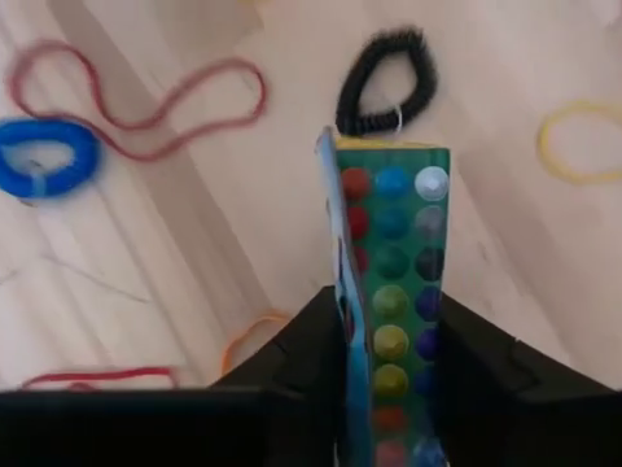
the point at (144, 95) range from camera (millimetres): 220
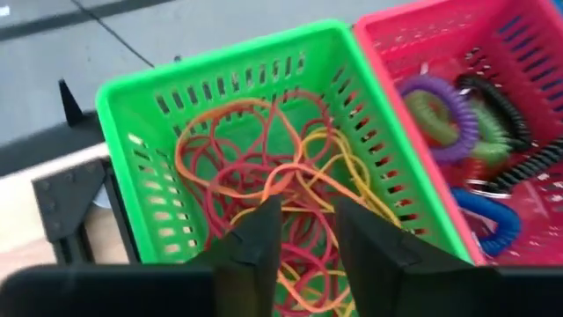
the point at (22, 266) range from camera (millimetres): 252
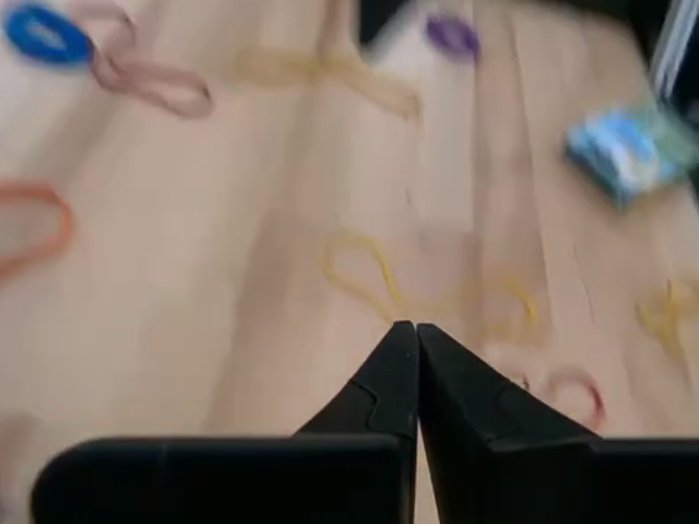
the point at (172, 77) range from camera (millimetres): 341
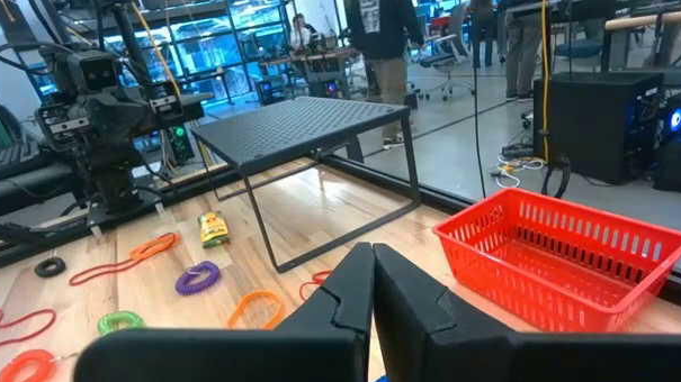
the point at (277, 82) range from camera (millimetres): 3981
